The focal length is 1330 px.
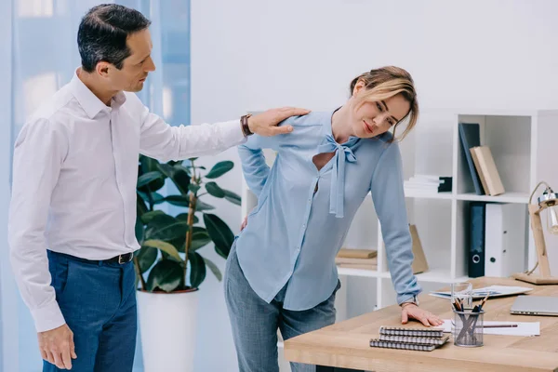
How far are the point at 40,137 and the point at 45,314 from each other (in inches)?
16.8

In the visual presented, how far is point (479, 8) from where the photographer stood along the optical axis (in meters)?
6.13

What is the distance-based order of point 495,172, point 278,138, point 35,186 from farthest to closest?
point 495,172, point 278,138, point 35,186

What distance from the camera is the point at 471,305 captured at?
3.23 meters

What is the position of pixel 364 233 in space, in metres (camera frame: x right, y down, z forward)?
(0.43, 0.24, 6.68)

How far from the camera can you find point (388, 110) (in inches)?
140

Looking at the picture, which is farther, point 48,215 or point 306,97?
point 306,97

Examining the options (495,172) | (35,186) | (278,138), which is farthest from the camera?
(495,172)

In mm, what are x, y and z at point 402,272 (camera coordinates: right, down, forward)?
(338, 239, 3643)

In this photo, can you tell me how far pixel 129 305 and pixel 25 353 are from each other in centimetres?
274

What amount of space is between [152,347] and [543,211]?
2130 mm

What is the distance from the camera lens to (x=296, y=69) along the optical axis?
22.5 ft

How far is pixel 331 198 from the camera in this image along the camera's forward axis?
12.0ft

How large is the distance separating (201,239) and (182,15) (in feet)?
4.38

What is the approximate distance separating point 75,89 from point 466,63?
320 cm

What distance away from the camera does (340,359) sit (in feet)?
10.0

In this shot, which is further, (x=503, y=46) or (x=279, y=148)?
(x=503, y=46)

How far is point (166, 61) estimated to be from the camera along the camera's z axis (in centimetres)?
726

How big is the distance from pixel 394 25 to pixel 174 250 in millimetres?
1519

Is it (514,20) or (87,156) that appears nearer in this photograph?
(87,156)

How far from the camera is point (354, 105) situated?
3.67 metres

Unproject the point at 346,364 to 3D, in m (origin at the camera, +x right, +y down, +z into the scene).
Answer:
(0.15, 0.41, 3.04)

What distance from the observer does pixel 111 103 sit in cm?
349
